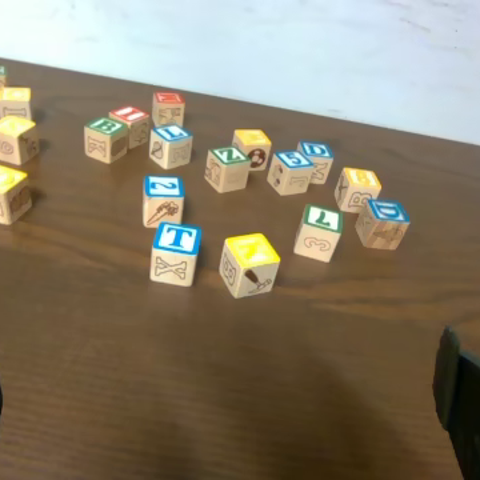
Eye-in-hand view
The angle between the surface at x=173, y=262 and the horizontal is 89 deg.
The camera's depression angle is 39 deg.
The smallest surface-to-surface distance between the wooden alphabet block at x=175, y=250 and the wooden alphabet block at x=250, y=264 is 0.6 in.
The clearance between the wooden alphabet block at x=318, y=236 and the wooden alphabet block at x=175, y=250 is 3.2 in.
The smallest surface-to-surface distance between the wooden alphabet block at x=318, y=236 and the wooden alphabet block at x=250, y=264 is 1.7 in.
